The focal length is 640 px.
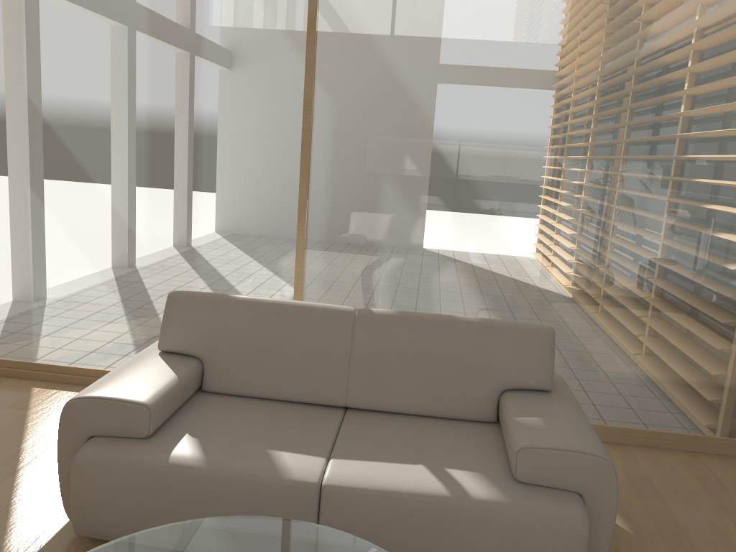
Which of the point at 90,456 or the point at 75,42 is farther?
the point at 75,42

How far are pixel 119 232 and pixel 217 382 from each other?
4.70ft

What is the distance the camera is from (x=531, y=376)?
8.97 ft

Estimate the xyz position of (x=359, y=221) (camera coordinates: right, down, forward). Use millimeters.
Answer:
(-51, -306, 3591)

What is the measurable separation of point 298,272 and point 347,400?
1103 mm

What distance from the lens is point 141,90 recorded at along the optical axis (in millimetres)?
3608

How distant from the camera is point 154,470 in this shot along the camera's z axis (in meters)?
2.25

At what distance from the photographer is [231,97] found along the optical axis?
356 centimetres

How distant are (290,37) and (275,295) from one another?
144 centimetres

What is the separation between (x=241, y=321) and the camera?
2875 mm

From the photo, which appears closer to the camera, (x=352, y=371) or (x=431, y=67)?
(x=352, y=371)

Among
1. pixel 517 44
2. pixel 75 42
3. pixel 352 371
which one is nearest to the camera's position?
pixel 352 371

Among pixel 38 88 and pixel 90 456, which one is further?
pixel 38 88

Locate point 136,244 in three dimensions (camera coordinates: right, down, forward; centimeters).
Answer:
(-137, -19, 378)

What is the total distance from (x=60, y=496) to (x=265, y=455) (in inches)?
41.8

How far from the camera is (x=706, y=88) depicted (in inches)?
129

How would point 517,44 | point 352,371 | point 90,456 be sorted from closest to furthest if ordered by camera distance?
point 90,456 < point 352,371 < point 517,44

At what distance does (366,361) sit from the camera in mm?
2795

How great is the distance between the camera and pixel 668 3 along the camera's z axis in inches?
127

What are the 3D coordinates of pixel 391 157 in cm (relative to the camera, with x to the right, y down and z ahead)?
(13, -65, 351)

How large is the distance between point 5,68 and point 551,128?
310cm

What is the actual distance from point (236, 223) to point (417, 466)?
1.93 m

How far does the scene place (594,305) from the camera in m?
3.54
